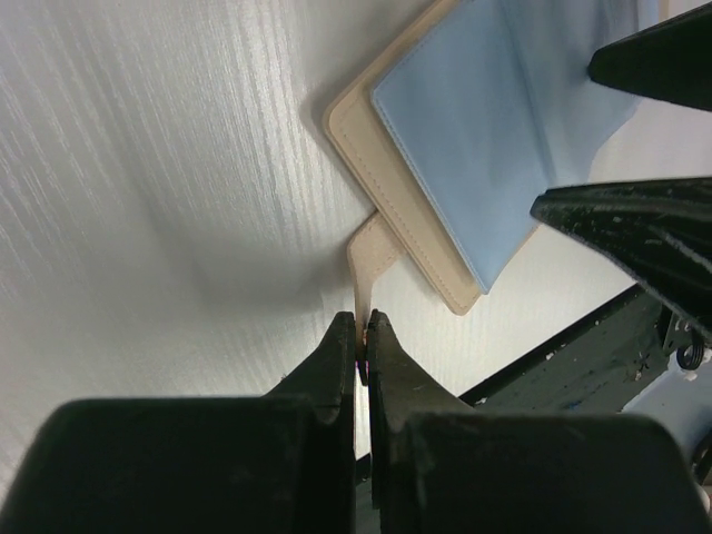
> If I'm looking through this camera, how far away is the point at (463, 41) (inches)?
5.3 in
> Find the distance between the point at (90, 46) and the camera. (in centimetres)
9.2 cm
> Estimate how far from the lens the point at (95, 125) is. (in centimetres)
9.8 cm
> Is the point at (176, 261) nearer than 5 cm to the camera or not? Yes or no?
No
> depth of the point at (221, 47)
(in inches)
4.1 in
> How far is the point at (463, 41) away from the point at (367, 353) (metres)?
0.100 m
